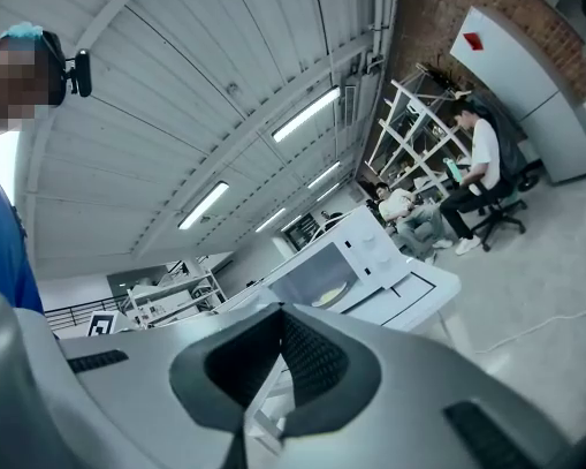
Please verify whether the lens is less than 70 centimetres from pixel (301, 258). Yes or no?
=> yes
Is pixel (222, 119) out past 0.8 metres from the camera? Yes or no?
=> yes
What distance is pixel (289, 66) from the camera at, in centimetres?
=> 158.3 centimetres
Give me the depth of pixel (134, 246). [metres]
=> 2.556 metres
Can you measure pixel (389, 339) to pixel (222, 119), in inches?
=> 94.6 inches
